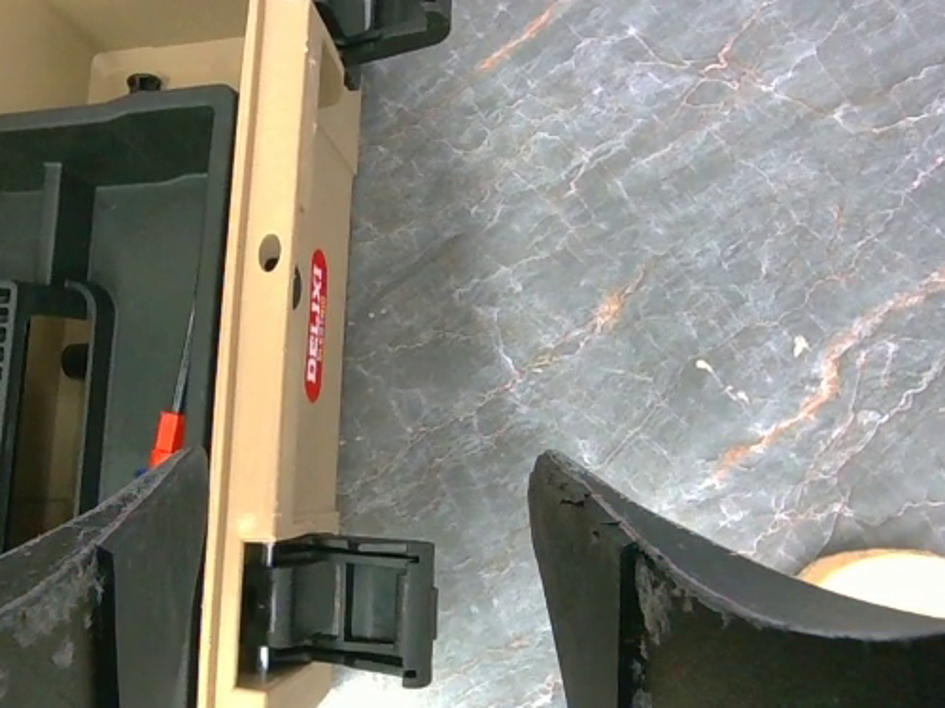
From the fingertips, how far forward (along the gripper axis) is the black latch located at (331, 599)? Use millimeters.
Approx. 39 millimeters

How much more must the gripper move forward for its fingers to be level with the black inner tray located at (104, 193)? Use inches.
Approx. 8.3 inches

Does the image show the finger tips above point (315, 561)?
Yes

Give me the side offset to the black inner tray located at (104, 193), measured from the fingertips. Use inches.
4.9 inches to the left

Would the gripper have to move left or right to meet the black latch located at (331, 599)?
Left

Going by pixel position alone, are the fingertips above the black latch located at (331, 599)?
Yes

